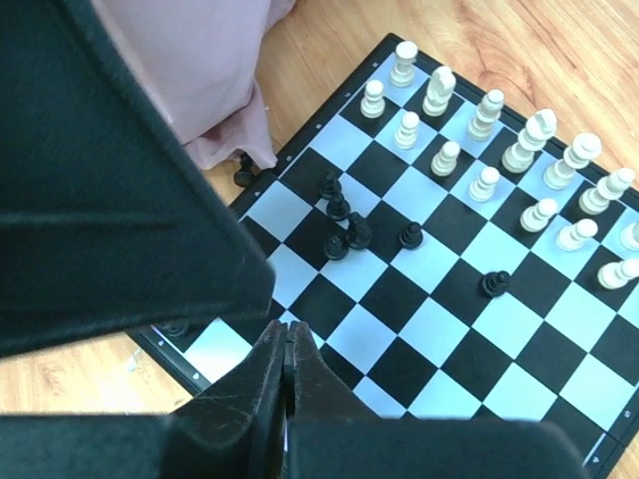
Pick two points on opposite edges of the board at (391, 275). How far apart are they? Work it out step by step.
Physical size ≈ 27.9 cm
Edges: (253, 185), (634, 435)
Apparent size = √((634 - 253)² + (435 - 185)²) = 456 px
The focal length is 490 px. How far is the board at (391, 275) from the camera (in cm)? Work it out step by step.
Distance from the camera = focal length × physical size / apparent size = 490 × 27.9 / 456 = 30.0 cm
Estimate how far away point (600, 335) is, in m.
0.295
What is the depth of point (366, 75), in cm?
35.1
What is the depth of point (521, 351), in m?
0.295
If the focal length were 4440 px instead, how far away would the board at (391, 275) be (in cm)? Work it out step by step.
Distance from the camera = focal length × physical size / apparent size = 4440 × 27.9 / 456 = 271.7 cm
